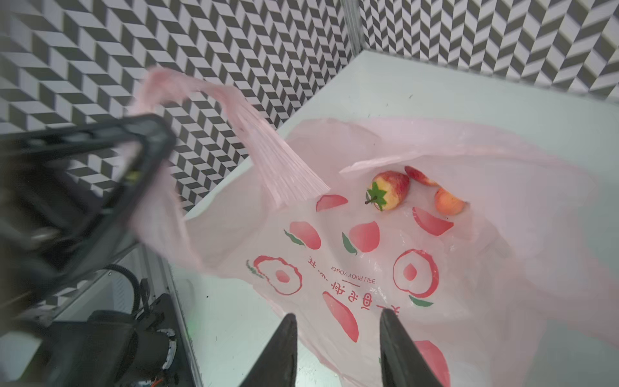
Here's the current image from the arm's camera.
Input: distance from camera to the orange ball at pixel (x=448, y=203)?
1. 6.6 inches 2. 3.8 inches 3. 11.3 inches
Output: 3
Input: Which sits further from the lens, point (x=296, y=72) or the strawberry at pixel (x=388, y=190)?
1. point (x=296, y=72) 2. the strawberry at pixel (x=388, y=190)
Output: 1
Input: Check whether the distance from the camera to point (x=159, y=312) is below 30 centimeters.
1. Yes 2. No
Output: 2
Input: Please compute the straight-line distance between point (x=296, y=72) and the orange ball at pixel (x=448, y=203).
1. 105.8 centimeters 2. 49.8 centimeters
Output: 2
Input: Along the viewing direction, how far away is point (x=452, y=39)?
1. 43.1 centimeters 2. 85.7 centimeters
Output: 1
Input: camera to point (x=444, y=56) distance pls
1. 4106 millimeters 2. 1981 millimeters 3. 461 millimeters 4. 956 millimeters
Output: 3
